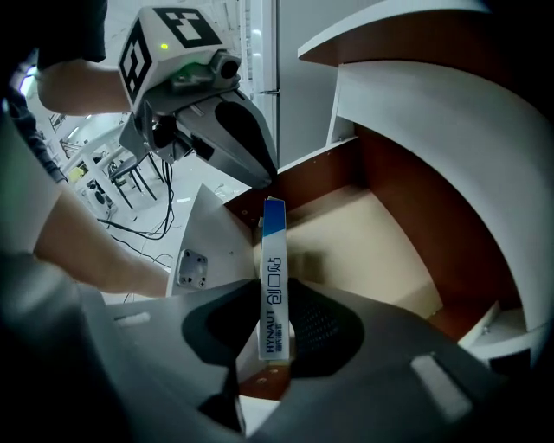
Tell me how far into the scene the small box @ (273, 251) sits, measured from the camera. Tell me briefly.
That's 4.4 inches.
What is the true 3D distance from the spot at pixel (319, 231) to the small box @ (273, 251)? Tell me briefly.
Around 5.8 inches, point to point.
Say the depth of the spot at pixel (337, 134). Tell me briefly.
It's about 7.4 inches away.
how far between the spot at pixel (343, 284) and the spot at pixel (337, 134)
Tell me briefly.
About 9.5 inches, straight-line.
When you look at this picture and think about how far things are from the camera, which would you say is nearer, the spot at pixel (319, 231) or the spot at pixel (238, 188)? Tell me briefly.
The spot at pixel (319, 231) is in front.
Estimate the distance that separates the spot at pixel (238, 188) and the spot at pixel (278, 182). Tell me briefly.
~36.5 inches
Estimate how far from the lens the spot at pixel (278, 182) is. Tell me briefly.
About 9.0 inches from the camera.
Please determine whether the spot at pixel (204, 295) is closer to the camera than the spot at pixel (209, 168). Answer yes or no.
Yes.
